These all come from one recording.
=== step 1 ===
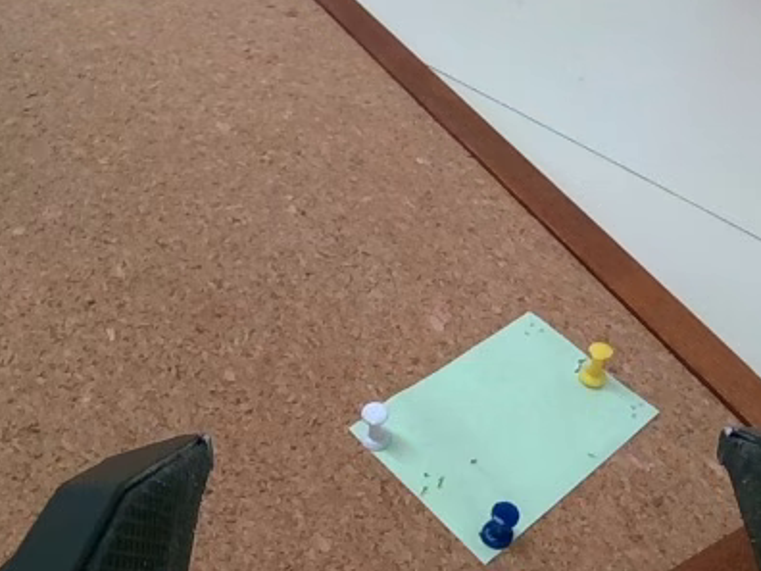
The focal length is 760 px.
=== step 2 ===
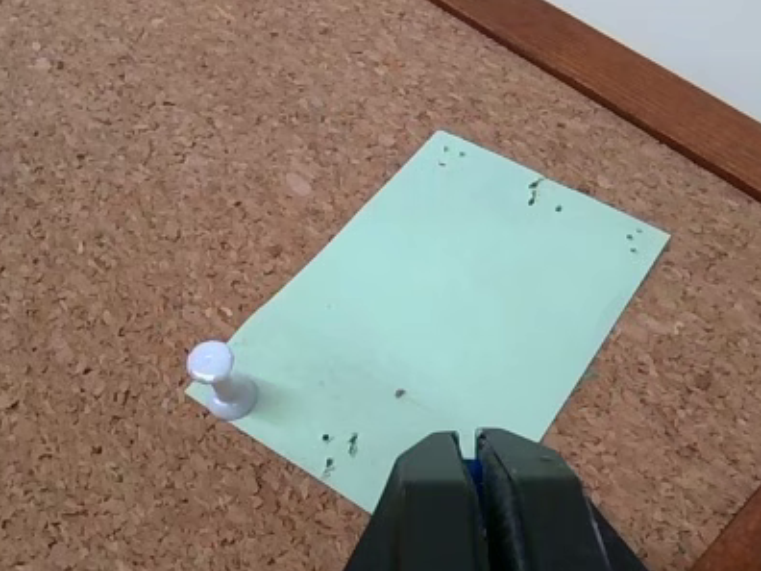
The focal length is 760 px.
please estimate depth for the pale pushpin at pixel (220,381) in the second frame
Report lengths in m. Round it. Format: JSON {"result_m": 0.11}
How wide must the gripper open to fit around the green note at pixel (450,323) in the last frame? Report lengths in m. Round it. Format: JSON {"result_m": 0.05}
